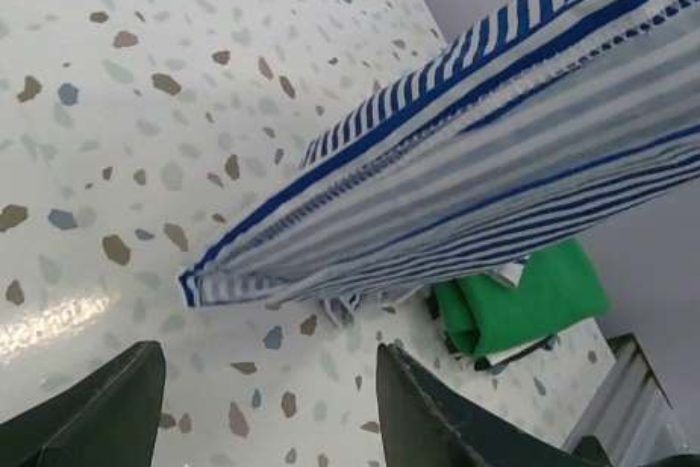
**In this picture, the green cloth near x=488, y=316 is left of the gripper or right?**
Right

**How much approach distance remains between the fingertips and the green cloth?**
Around 6.8 in

